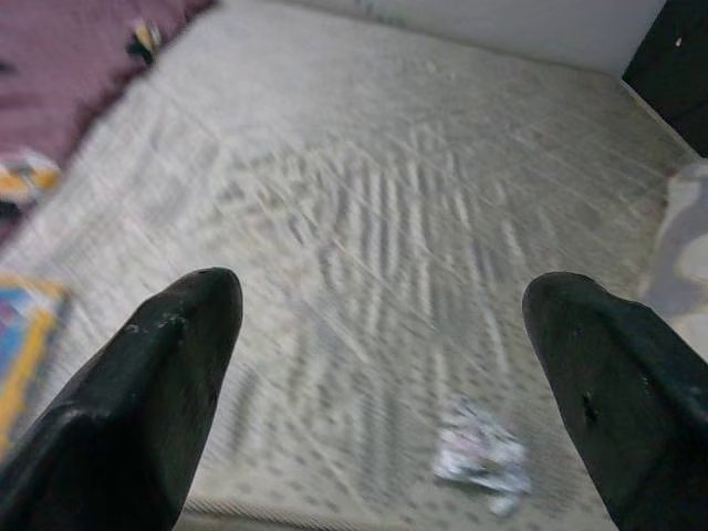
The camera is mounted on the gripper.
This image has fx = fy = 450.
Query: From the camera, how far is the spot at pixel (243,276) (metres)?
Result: 0.517 m
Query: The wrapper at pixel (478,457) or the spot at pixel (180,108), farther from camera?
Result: the spot at pixel (180,108)
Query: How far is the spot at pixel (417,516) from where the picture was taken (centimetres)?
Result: 36.8 cm
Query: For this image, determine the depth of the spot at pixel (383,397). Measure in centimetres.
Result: 43.9 cm
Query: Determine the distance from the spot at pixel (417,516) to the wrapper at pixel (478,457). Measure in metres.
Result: 0.079 m
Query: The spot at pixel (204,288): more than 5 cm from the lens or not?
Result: yes
